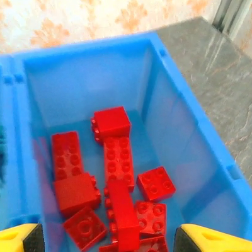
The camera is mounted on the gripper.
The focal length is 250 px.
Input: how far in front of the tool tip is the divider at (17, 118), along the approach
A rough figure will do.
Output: About 121 millimeters, forward only.
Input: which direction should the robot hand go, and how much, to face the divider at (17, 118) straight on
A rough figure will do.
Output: You'd go 75 millimeters to the left and 3 millimeters up.
